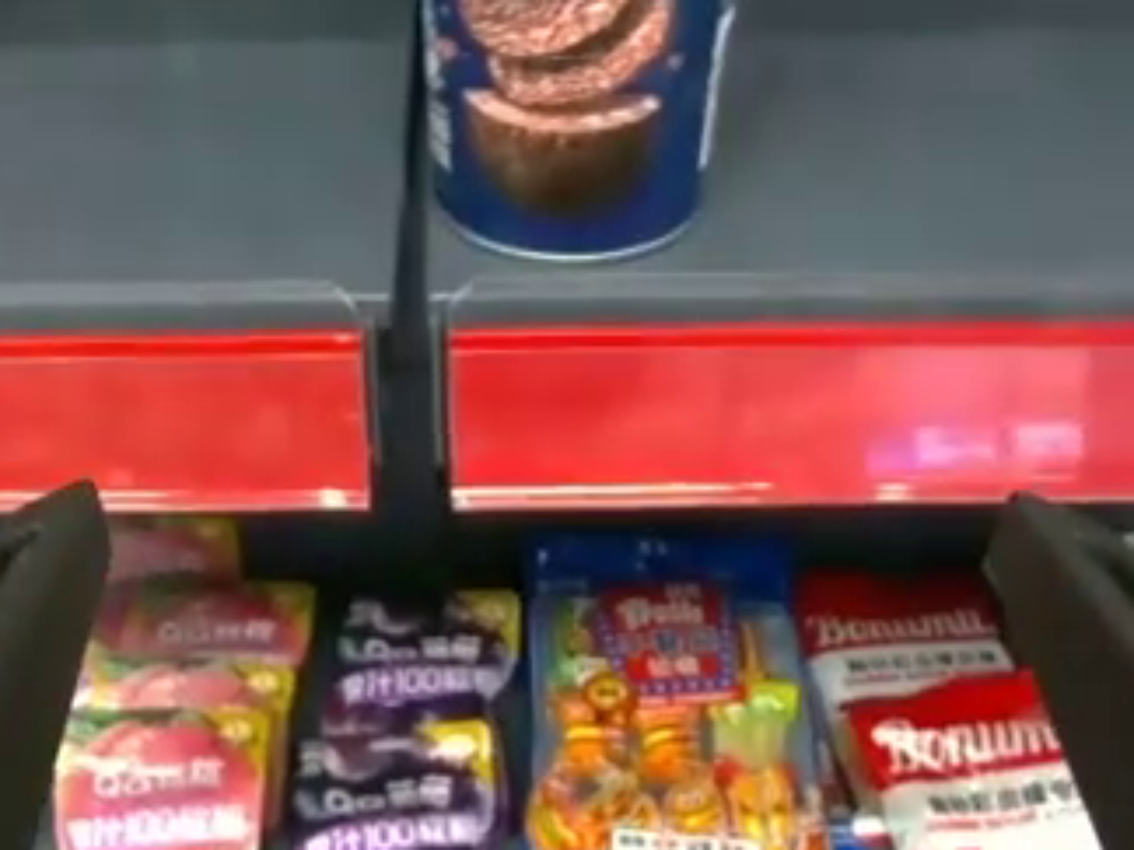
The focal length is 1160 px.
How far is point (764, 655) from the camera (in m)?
0.651
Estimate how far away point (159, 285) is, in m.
0.253
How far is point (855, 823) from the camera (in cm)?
61.0
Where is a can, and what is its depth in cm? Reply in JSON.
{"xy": [579, 15], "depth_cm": 21.9}
